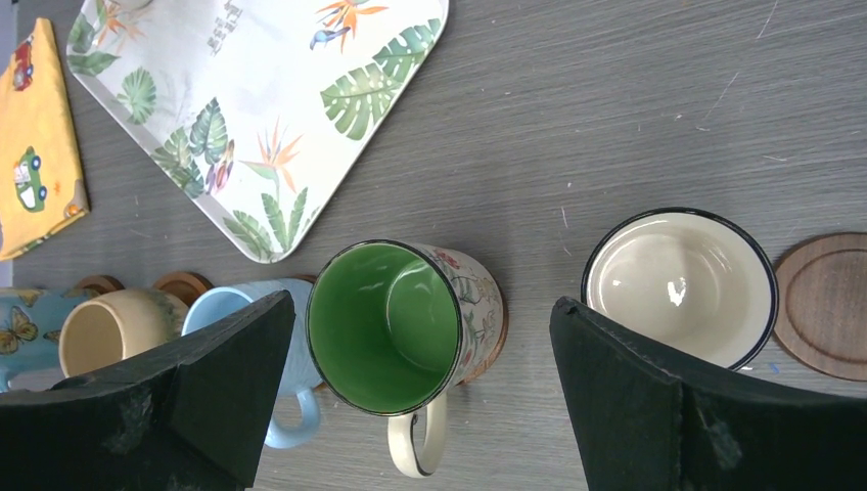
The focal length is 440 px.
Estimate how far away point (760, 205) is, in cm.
29.1
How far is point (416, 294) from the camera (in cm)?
35.7
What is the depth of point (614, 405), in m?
0.10
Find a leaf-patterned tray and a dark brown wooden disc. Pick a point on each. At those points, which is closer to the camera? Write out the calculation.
Leaf-patterned tray: at (247, 86), depth ≈ 45.0 cm
Dark brown wooden disc: at (820, 329), depth ≈ 27.1 cm
Compare the depths: 27.1 < 45.0
Closer: dark brown wooden disc
